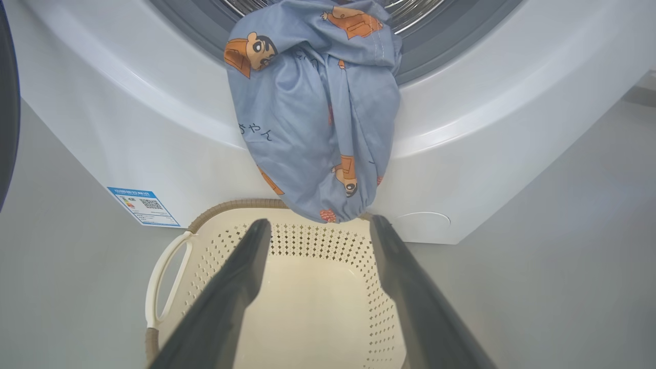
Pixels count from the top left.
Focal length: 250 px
the surface at [236, 173]–the surface at [506, 268] distance:
47.1 centimetres
the surface at [541, 67]–the surface at [267, 54] distance:
21.5 centimetres
the surface at [60, 300]–the surface at [451, 66] distance:
57.7 centimetres
